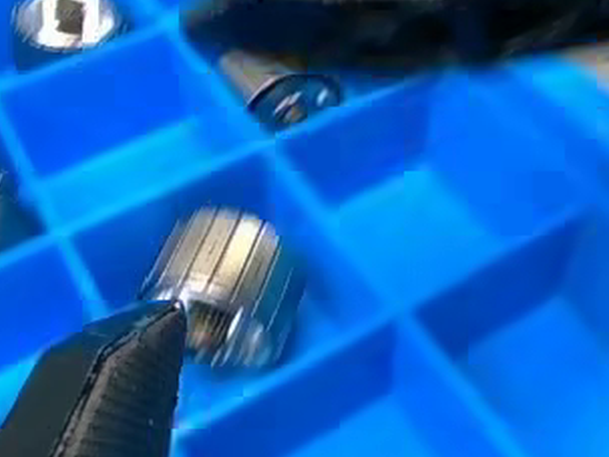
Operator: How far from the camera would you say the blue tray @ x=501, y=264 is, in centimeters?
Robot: ~17.1cm
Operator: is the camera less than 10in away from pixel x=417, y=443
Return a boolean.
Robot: True
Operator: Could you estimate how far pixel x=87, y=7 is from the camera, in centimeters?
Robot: ~23.5cm
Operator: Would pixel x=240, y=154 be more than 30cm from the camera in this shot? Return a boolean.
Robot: False
